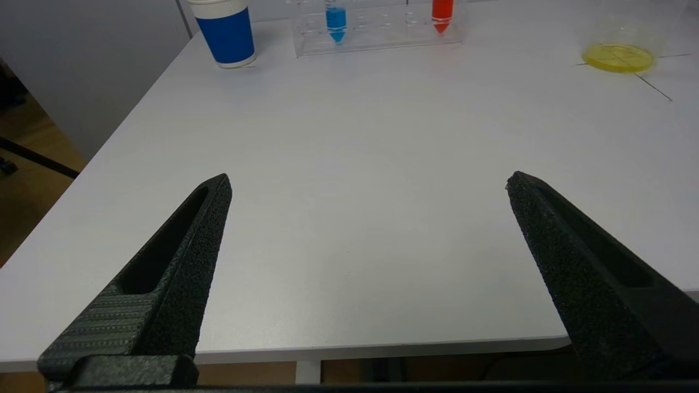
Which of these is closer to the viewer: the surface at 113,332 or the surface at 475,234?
the surface at 113,332

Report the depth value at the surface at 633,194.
0.274 m

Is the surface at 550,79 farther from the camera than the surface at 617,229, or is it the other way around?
the surface at 550,79

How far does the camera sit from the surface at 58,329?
0.235 m

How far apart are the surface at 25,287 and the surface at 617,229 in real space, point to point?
0.439 m

